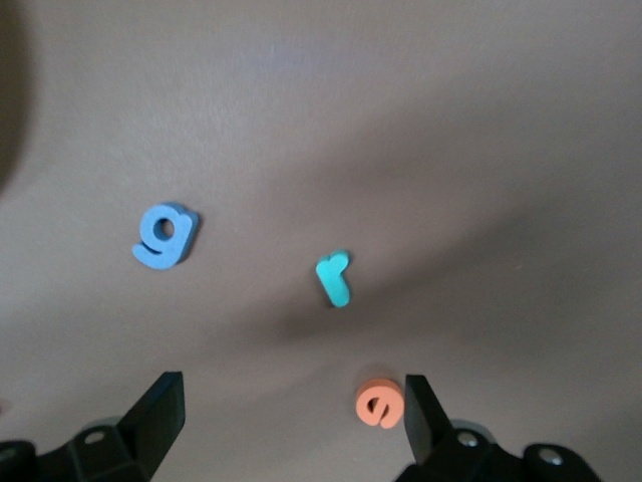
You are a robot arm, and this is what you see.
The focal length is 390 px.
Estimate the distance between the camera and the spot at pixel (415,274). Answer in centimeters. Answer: 19 centimeters
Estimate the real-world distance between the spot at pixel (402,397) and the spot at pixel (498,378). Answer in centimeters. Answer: 5 centimeters
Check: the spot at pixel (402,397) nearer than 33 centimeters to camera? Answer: Yes
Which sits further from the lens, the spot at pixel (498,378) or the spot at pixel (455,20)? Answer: The spot at pixel (498,378)
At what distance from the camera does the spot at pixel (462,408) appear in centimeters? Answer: 21 centimeters
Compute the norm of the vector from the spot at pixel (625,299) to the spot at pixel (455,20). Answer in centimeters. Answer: 16 centimeters
